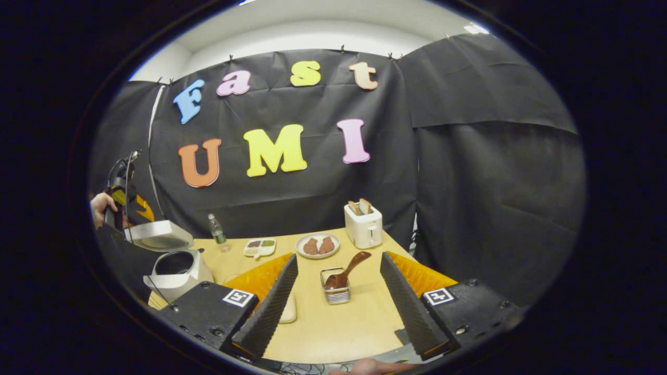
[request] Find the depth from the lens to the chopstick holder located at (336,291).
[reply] 36.6cm
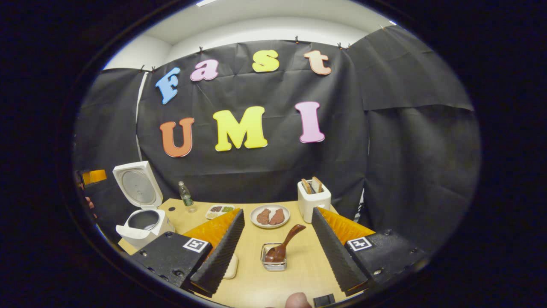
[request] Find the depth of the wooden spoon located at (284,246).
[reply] 31.5cm
